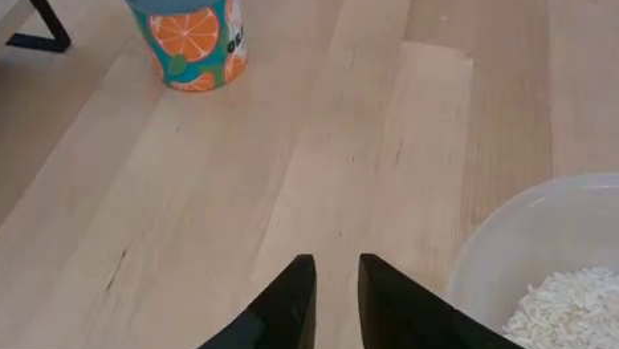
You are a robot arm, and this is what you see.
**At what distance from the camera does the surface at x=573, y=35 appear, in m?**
About 0.298 m

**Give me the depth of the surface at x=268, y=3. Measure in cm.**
About 32.4 cm

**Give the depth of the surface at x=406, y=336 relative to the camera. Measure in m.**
About 0.071 m

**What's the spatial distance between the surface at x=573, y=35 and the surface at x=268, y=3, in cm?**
About 21.3 cm

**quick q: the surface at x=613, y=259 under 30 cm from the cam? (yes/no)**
Yes

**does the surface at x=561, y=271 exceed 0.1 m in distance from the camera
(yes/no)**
Yes

